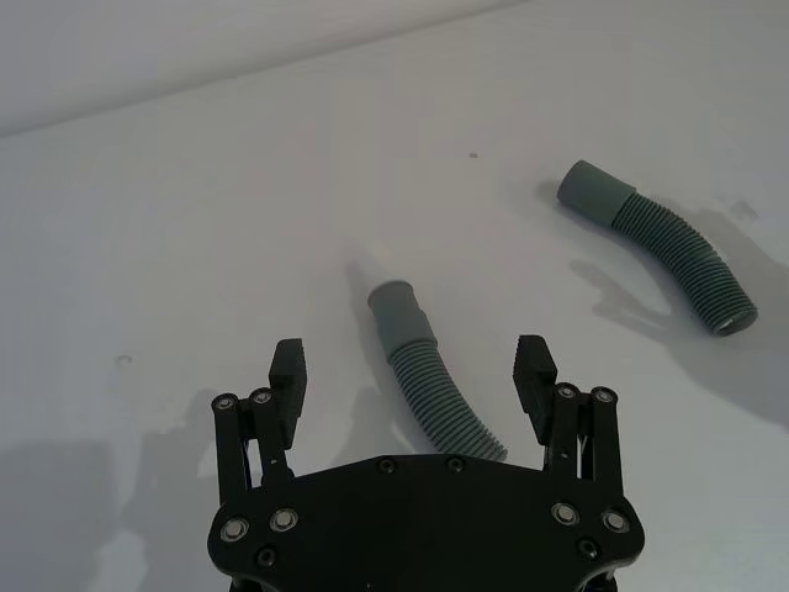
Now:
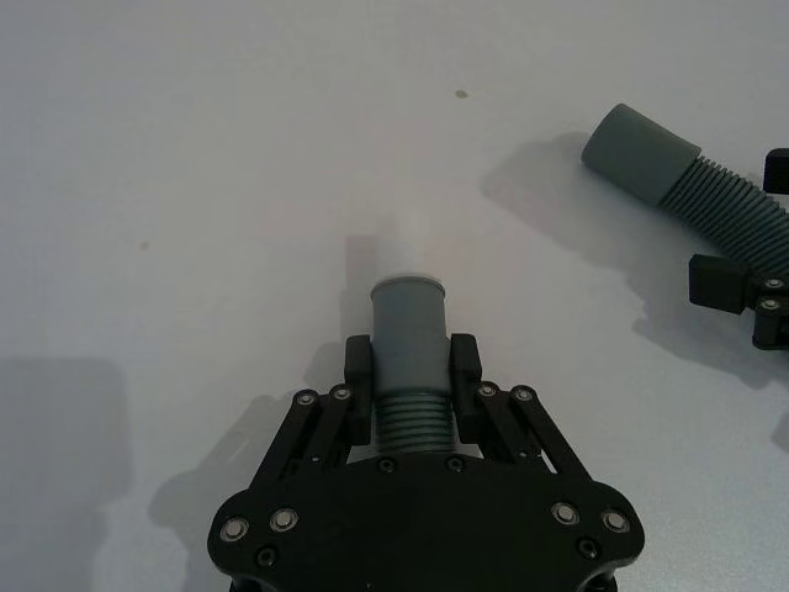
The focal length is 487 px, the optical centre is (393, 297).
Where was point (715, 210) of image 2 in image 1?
[645, 228]
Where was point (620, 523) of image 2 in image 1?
on the gripper
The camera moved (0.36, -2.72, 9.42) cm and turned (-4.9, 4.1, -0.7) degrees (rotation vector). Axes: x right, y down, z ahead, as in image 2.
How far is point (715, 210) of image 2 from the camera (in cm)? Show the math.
Match in image 1: (645, 228)
Lens distortion: small
Corrected for the turn = (645, 228) rotated by (4.9, -4.1, 0.7) degrees = (607, 191)
Shift in x = 607 - 715 = -108 px
Pixels from centre = 607 - 393 = 214 px
Depth = (focal length * move right - pixels from centre * move ahead) / shift = (487 * 0.36 - 214 * 9.42) / (-108) = (175.32 - 2015.88) / (-108) = -1840.56 / (-108) = 17.0 cm
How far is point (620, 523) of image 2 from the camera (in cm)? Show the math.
Match in image 1: it moves with the camera, so can't triangulate
Depth by eye ≈ 9.3 cm
